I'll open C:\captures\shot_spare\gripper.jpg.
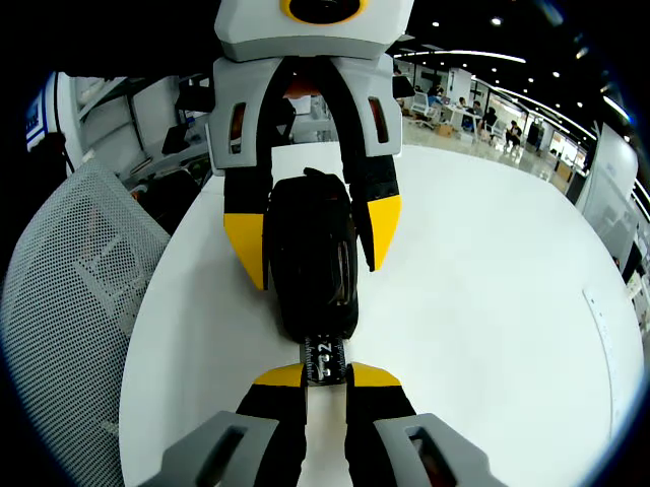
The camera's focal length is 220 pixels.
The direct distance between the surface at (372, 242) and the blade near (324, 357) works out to 7.3 centimeters.
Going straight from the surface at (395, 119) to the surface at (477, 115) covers 538.8 centimeters.
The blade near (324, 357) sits 11.7 centimeters from the camera.
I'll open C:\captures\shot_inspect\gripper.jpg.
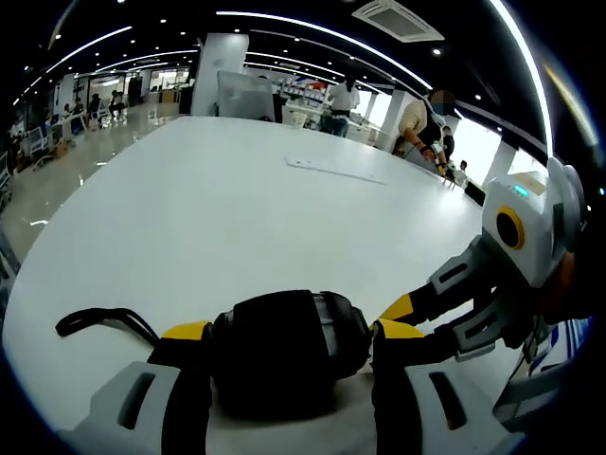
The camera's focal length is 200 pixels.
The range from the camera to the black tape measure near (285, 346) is 6.9 centimeters.
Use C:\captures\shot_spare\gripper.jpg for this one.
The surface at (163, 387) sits 10.6 centimeters from the camera.
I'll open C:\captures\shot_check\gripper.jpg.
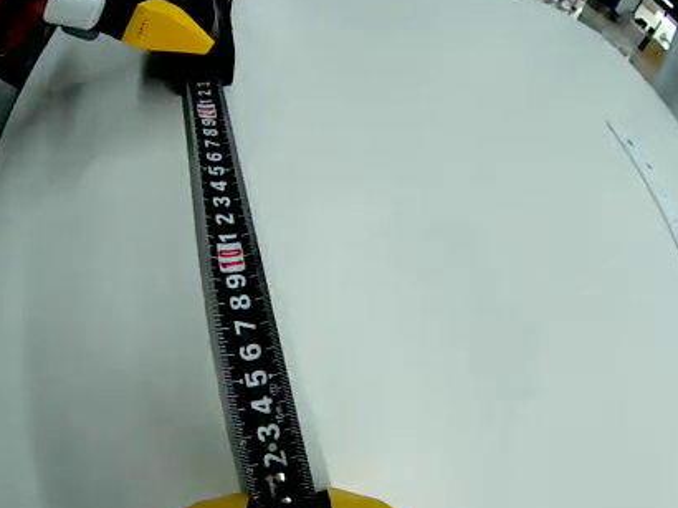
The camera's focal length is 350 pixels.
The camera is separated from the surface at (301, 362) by 13.6 centimeters.
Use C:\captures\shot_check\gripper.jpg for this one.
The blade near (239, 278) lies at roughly 12.7 centimeters from the camera.
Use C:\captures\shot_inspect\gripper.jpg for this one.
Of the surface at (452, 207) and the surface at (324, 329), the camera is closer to the surface at (324, 329).
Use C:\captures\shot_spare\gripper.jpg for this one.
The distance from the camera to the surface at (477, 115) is 306.2 centimeters.
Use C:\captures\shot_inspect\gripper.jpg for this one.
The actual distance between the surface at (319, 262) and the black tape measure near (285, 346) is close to 16.7 centimeters.
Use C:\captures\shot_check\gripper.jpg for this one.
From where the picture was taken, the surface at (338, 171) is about 18.2 centimeters away.
